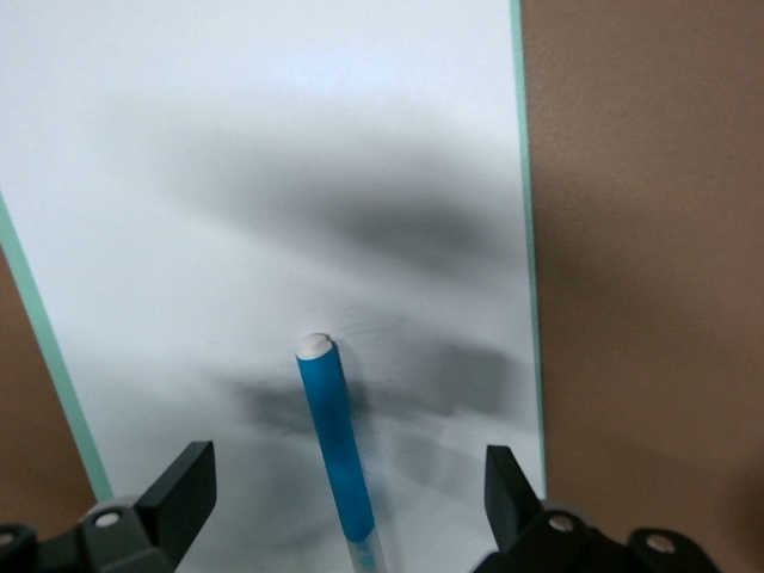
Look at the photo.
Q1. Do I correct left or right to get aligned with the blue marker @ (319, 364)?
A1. Left.

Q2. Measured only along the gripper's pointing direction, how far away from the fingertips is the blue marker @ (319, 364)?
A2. Approximately 0.025 m.

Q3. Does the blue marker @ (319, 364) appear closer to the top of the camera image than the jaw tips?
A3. Yes.

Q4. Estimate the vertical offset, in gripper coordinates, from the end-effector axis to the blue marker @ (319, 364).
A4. Up 0.026 m.

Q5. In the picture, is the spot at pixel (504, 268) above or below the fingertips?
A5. Above.

